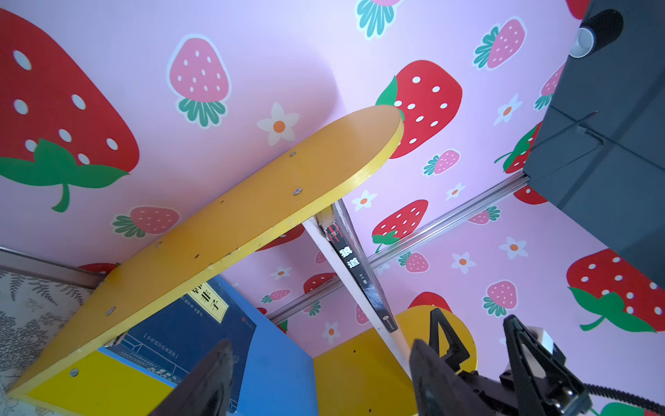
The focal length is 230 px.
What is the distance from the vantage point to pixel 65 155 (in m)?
0.29

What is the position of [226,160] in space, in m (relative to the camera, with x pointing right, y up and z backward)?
(-0.152, 0.086, -0.369)

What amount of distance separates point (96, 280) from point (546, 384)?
2.157ft

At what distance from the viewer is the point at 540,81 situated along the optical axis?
1.561 ft

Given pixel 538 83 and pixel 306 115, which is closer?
pixel 306 115

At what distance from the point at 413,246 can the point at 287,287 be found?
0.43 metres

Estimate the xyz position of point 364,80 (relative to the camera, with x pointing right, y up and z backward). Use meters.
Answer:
(0.063, 0.196, -0.354)

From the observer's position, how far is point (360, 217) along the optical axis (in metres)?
0.61

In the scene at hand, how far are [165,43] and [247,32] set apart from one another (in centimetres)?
8.7

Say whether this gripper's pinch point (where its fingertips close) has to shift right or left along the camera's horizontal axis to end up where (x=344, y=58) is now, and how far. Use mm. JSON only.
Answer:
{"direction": "right", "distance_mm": 30}

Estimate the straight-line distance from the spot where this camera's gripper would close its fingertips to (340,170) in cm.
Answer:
16.3

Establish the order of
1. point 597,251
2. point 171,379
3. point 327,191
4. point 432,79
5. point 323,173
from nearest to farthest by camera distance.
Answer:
1. point 327,191
2. point 323,173
3. point 171,379
4. point 432,79
5. point 597,251

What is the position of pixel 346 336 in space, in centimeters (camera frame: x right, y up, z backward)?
(7.5, -34.2, -72.6)

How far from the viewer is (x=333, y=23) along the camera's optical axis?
290 mm

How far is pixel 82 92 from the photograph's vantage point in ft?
0.84

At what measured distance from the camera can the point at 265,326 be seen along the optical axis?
1.761ft

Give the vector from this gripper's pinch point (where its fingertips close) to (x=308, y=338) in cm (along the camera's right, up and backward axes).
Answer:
(-4.7, -32.0, -68.0)

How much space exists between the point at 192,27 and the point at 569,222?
902 millimetres

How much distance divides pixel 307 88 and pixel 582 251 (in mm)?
759

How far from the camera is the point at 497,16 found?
353mm

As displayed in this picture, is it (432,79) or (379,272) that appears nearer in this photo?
(432,79)

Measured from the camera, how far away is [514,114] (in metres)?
0.52

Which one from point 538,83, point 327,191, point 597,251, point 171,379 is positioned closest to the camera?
point 327,191

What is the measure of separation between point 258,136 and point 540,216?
2.565 feet

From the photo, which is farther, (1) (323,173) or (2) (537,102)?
(2) (537,102)

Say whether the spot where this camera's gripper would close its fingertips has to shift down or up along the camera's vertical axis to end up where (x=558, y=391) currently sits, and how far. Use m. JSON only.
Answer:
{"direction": "down", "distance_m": 0.097}

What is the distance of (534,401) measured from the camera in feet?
0.66
